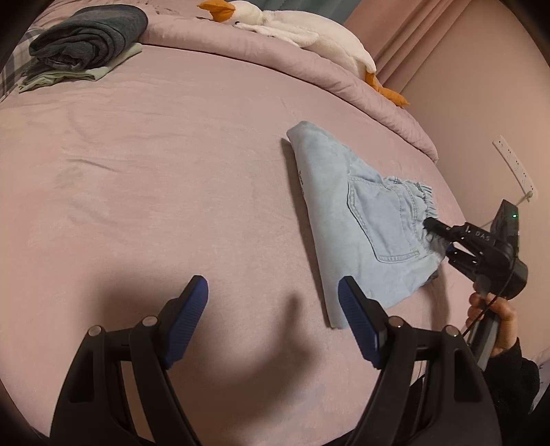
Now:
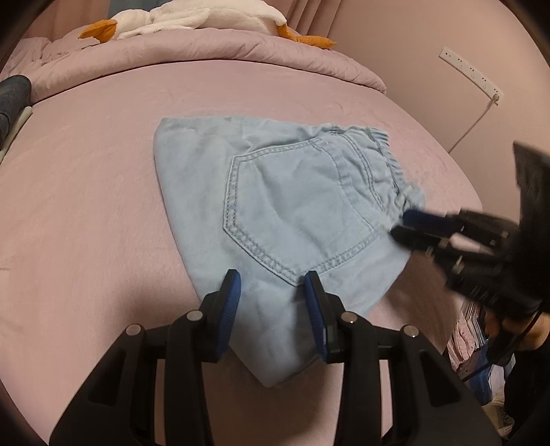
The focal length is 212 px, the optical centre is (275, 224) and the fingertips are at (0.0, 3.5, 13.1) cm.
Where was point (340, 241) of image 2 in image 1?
[397, 248]
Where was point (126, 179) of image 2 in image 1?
[258, 156]
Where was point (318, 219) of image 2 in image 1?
[388, 229]
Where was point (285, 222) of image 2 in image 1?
[369, 223]
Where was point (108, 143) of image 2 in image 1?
[238, 119]
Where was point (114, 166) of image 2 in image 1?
[247, 141]
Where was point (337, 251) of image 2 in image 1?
[395, 253]
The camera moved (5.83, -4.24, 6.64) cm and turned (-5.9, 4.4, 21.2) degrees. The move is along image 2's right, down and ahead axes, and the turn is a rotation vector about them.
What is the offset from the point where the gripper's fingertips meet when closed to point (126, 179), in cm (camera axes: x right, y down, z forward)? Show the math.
In image 1: (258, 156)
Lens distortion: too large to triangulate
Depth ≈ 13.9 cm
Right of the camera ≈ -12.2 cm
Down from the camera ≈ -3.7 cm
From the fingertips = (right, down, depth) - fingertips = (-12.2, -3.7, 13.9) - (0.0, 3.5, 13.1) = (-12.2, -7.2, 0.8) cm
If I closed now, would that point be between the fingertips? no
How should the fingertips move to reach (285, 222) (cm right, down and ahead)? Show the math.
In image 1: (369, 223)
Lens distortion: too large to triangulate
Depth ≈ 14.4 cm
Right of the camera = (x - centre x) · depth / focal length = (285 - 275) · 14.4 / 212 = 0.7 cm
Down from the camera = (y - centre y) · depth / focal length = (222 - 224) · 14.4 / 212 = -0.1 cm
From the fingertips = (right, down, depth) - fingertips = (0.7, -0.1, 14.4) - (0.0, 3.5, 13.1) = (0.7, -3.6, 1.3) cm
If I closed now, would that point be between the fingertips? no
